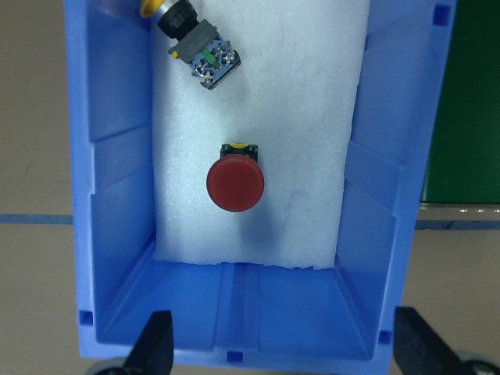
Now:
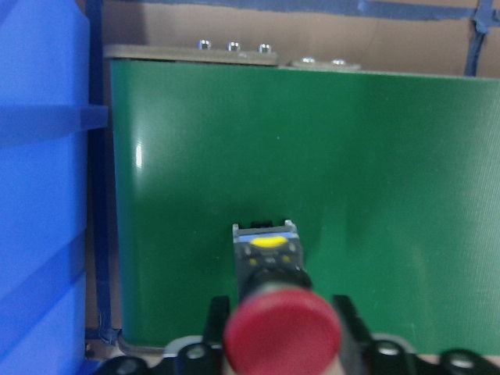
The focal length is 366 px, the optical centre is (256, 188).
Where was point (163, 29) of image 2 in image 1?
out of view
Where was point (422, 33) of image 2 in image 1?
out of view
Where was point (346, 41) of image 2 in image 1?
out of view
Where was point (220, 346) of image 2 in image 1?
on the gripper
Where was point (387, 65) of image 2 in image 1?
out of view
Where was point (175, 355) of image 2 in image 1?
on the gripper
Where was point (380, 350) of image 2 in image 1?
on the gripper
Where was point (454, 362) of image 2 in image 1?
on the gripper
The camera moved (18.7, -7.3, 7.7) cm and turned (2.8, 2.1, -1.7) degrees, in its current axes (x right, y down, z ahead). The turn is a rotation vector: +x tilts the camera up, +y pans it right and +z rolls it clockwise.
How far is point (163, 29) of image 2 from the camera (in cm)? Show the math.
Same point in image 1: out of view, so can't triangulate
Depth ≈ 22.6 cm
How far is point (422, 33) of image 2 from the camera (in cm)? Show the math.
Same point in image 1: out of view, so can't triangulate
Depth ≈ 23.2 cm
